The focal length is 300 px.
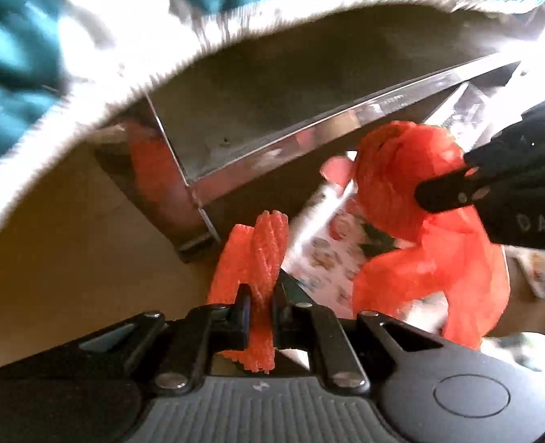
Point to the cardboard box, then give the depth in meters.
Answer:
(41,233), 0.267 meters

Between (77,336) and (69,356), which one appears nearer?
(69,356)

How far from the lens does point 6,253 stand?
0.826 feet

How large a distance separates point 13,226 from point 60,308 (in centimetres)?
12.8

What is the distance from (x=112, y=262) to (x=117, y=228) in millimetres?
35

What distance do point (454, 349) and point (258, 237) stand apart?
0.349 feet

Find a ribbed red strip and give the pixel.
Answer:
(259, 257)

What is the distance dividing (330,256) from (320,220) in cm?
3.3

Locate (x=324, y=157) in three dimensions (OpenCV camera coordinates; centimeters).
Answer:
(5.4, -6.6, 30.6)

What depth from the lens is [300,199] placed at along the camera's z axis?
0.292 m

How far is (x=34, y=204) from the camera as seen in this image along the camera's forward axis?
0.906ft

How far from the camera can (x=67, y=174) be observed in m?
0.290

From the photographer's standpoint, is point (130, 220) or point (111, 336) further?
point (130, 220)

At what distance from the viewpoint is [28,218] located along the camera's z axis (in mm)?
270

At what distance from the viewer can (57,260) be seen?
0.260 m

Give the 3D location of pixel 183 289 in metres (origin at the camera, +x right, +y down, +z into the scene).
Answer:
(-0.080, 0.062, 0.261)

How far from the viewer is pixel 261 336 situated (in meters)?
0.121

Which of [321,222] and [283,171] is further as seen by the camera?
[283,171]

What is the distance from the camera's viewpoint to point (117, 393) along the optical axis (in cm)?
5.0
